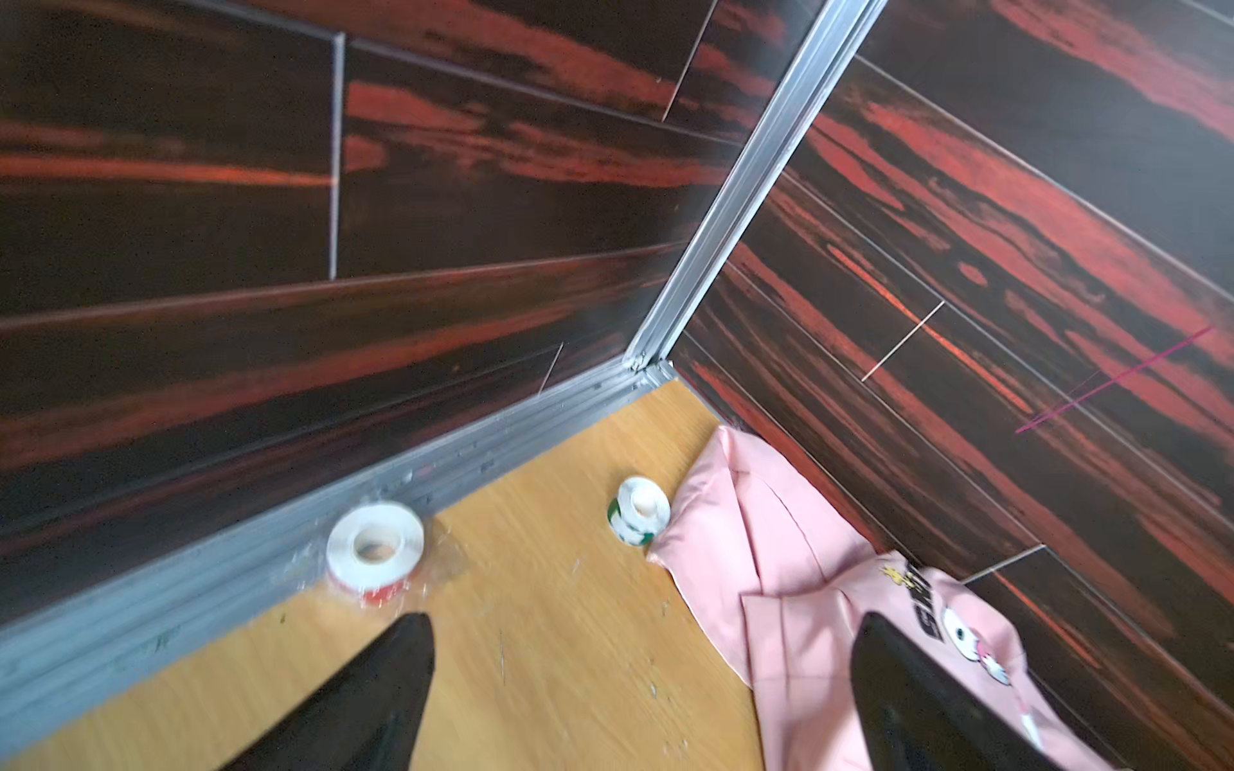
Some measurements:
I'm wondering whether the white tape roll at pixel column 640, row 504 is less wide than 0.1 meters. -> yes
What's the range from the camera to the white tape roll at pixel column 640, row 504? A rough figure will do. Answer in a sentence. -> The photo places the white tape roll at pixel column 640, row 504 at a depth of 0.40 meters.
